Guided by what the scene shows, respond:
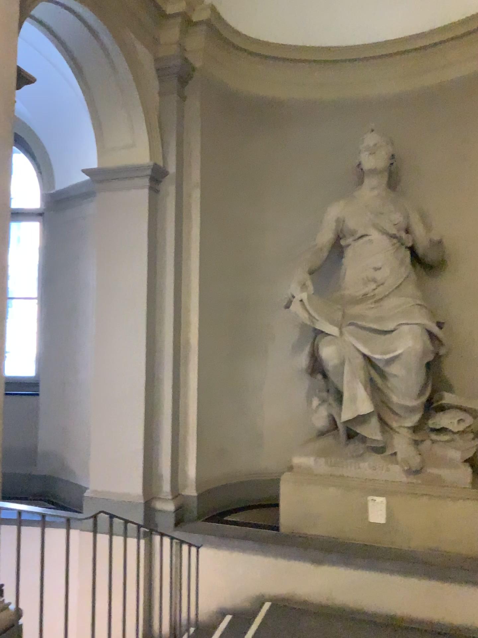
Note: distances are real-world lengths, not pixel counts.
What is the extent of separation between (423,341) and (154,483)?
8.60 ft

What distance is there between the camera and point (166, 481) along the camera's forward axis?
4.80m

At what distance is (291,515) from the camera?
14.9ft

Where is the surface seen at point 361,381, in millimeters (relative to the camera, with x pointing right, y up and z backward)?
(1005, -566, -4332)

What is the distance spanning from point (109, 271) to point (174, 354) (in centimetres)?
96

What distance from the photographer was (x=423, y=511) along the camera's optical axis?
13.8 feet

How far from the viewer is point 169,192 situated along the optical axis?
4961 millimetres

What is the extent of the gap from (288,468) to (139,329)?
5.97 feet

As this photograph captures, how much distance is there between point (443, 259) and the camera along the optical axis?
4.69 metres

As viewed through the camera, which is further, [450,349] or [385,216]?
[385,216]

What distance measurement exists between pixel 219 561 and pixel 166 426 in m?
1.22

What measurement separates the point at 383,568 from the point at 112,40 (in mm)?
4679

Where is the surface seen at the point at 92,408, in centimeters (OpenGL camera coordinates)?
(-133, -88, -484)

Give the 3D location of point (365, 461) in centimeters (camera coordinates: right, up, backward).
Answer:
(108, -126, -448)

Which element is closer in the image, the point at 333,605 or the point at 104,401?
the point at 333,605

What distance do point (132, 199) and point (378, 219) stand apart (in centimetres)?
230

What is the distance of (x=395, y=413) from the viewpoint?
4383 millimetres

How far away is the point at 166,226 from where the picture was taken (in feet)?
16.2

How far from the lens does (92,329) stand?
16.3 feet

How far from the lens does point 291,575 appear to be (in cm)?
427

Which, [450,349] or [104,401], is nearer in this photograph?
[450,349]
